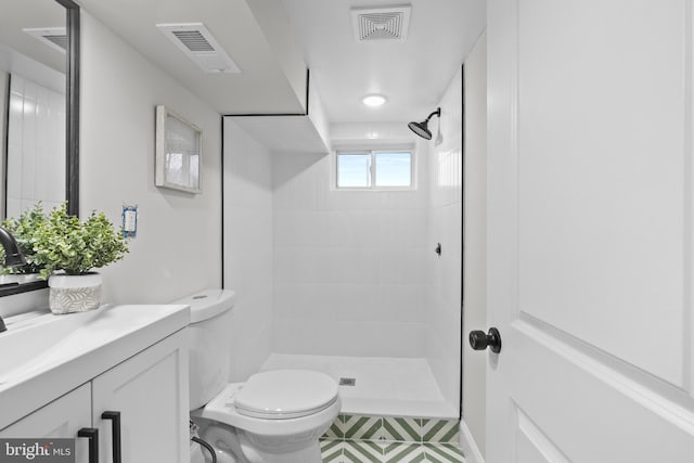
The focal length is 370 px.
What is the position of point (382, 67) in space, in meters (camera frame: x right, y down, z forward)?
(0.20, -0.93, 2.14)

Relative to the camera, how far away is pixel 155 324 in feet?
2.87

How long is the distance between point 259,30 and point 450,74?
1357 mm

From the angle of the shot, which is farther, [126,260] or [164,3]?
[126,260]

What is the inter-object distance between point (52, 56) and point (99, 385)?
92 cm

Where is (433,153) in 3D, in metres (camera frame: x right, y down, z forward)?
(0.67, -0.61, 2.91)

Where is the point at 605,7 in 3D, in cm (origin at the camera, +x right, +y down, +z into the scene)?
(35, -31, 51)

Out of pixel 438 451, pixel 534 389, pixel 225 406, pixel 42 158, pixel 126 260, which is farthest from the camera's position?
pixel 438 451

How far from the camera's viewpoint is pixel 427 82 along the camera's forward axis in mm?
2352

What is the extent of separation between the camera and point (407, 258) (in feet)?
10.5

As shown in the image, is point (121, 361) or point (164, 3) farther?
point (164, 3)

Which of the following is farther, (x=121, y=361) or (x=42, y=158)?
(x=42, y=158)

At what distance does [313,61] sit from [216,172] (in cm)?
83

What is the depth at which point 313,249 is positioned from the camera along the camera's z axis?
325cm

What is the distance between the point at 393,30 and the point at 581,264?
1529mm

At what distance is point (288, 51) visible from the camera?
166 centimetres

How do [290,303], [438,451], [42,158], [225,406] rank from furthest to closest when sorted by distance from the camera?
[290,303] > [438,451] > [225,406] > [42,158]

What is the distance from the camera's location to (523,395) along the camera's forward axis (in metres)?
0.72

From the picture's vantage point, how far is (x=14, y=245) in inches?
30.4

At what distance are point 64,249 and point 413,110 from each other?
2.50m

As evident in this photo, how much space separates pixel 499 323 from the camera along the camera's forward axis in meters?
0.86

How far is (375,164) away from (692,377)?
3.07m

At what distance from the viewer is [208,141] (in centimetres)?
202
